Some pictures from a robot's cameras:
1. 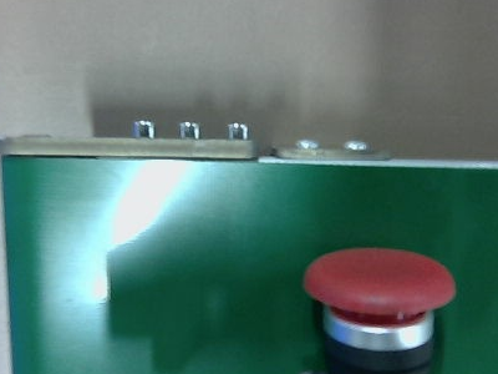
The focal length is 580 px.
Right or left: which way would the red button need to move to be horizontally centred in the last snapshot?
left
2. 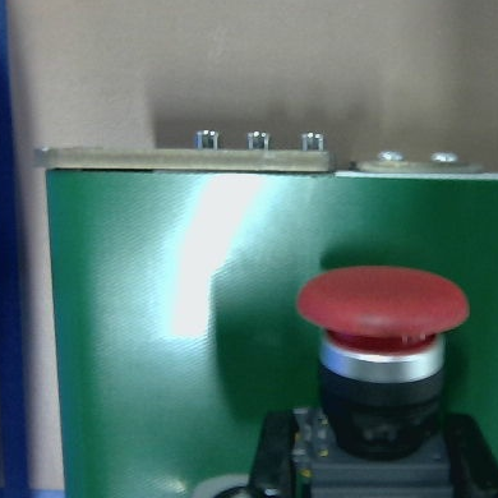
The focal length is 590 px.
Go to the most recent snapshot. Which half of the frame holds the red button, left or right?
right
